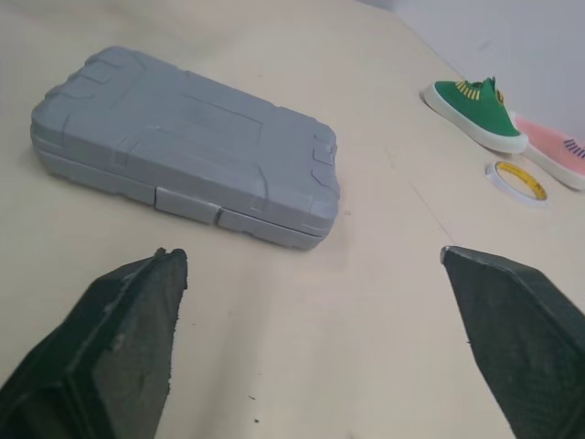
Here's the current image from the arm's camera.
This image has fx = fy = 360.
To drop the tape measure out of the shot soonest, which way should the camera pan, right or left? Left
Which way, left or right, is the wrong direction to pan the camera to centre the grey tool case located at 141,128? Right
